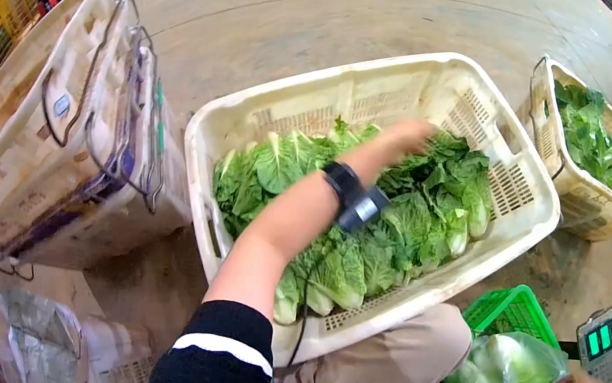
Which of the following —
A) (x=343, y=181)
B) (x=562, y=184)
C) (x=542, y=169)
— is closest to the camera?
(x=343, y=181)

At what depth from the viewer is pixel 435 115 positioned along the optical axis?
71.4 cm

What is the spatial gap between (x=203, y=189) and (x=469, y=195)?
601 millimetres

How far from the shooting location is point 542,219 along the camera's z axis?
0.417 meters

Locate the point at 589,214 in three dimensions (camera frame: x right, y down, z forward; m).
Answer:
(0.987, 0.092, 0.559)

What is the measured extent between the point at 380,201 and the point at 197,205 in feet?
0.949

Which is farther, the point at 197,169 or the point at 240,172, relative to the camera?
the point at 240,172

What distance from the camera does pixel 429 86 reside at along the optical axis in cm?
60.4

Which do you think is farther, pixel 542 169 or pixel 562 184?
pixel 562 184

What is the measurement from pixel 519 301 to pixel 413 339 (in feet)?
1.240

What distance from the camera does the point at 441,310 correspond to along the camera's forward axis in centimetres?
33.6

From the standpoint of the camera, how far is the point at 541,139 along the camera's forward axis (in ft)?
1.775

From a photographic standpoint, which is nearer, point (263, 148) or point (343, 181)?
point (343, 181)

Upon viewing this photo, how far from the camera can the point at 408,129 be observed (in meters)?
0.364

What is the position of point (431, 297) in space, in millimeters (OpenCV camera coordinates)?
(180, 161, 351)

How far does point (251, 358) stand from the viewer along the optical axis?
7.35 inches

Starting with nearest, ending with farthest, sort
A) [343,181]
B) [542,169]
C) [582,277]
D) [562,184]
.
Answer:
[343,181]
[542,169]
[562,184]
[582,277]

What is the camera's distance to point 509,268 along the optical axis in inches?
27.63

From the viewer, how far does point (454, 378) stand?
1.439ft

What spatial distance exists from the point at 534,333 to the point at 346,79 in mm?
810

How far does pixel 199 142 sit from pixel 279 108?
186 mm

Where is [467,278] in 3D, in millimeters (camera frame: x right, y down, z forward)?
(251, 142, 361)

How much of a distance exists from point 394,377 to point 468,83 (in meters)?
0.655
